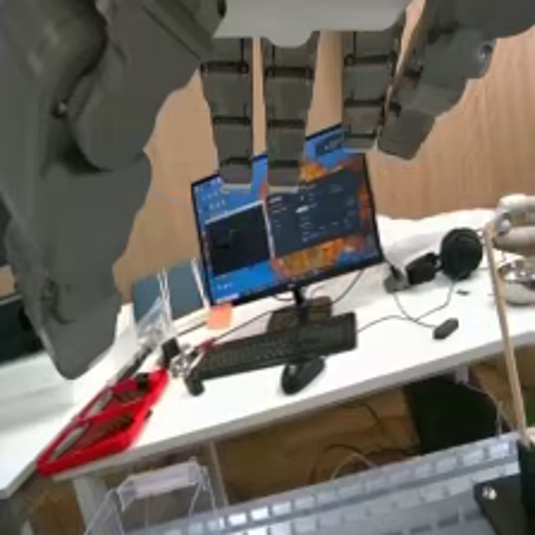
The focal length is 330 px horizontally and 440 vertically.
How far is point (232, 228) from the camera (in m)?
1.029
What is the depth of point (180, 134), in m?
2.637
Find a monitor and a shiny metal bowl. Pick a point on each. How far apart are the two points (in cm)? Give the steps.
Monitor: pixel (254, 244), depth ≈ 101.4 cm
Shiny metal bowl: pixel (517, 275), depth ≈ 68.0 cm
Offset in the image plane ≈ 57.1 cm
Depth offset = 101.4 − 68.0 = 33.4 cm
Total distance = √(offset in the image plane² + depth offset²) = √(57.1² + 33.4²) = 66.2 cm
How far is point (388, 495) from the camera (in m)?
0.311
